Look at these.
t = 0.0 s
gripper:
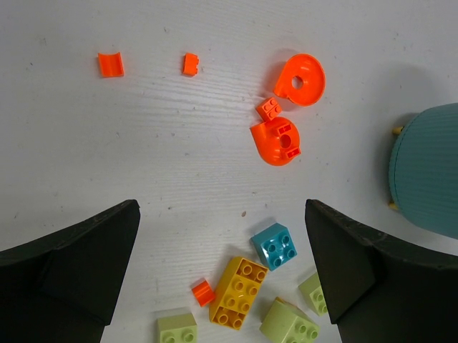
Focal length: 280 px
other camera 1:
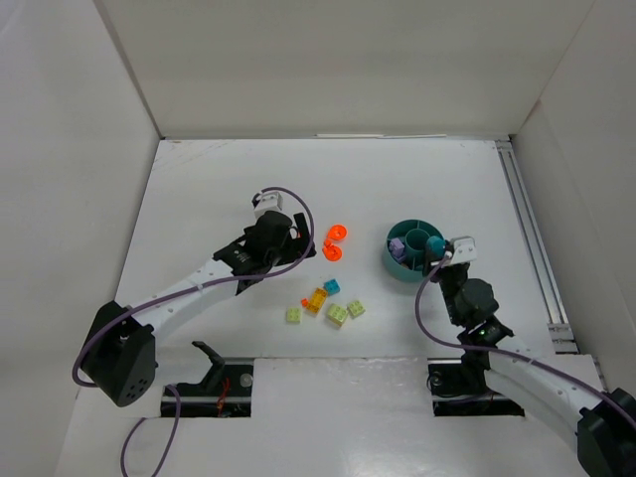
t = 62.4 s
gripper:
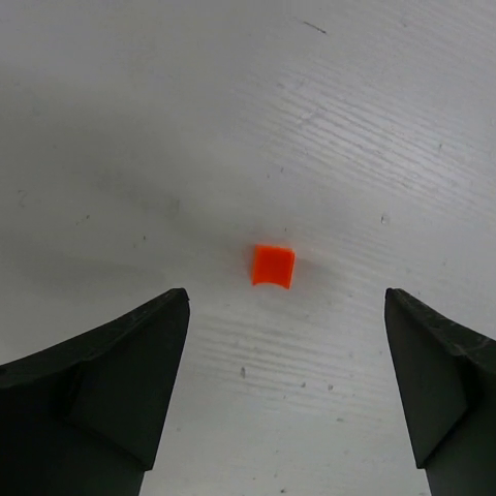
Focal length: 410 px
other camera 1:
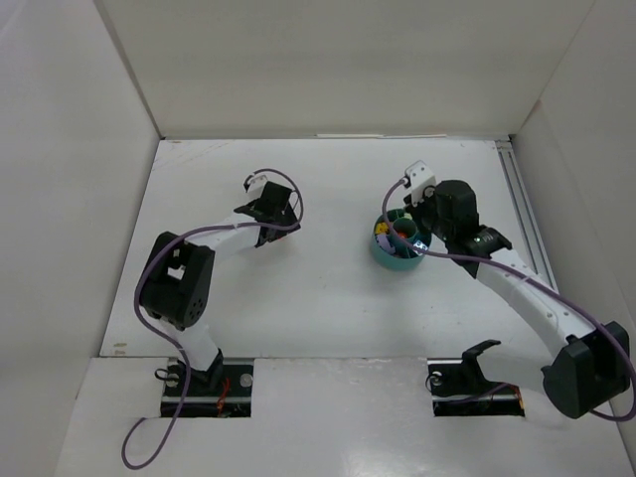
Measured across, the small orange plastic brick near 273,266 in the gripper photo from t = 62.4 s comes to 1.8 centimeters.
